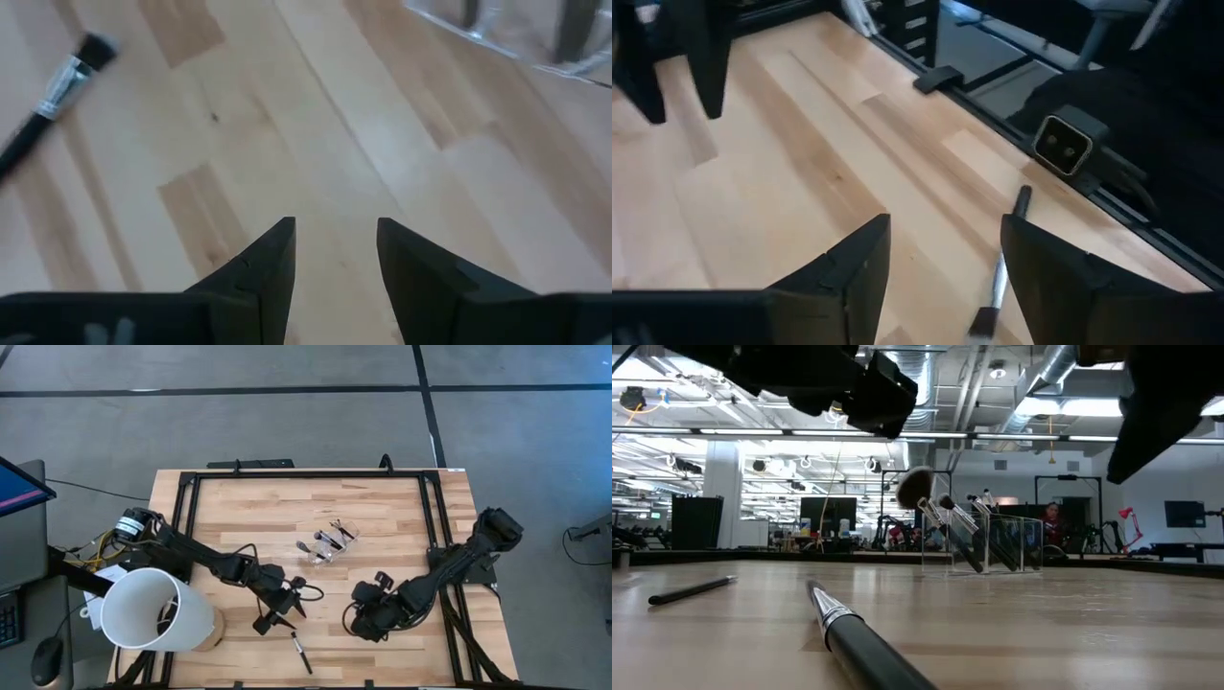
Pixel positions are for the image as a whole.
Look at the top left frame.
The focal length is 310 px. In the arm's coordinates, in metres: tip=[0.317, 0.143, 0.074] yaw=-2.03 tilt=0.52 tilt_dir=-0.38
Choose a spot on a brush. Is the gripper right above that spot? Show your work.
Brush: pixel (60, 88)
Spot straight below the gripper: (330, 225)
Offset right in the picture ≈ -0.192 m
Offset up in the picture ≈ 0.095 m
Picture right, in the arm's axes = (cos(yaw), sin(yaw)) = (cos(-2.03), sin(-2.03)) = (-0.443, -0.896)
Picture up, in the arm's axes = (-sin(yaw), cos(yaw)) = (0.896, -0.443)
Move = offset right × picture right + offset up × picture up = -0.192 × (-0.443, -0.896) + 0.095 × (0.896, -0.443) = (0.170, 0.130) m
New position = tip + move = (0.317, 0.143) + (0.170, 0.130) = (0.487, 0.273) m
Distance to move = √(0.170² + 0.130²) = 0.214 m
Lined up (within 0.02 m)? 0.214 ≥ 0.02, so no
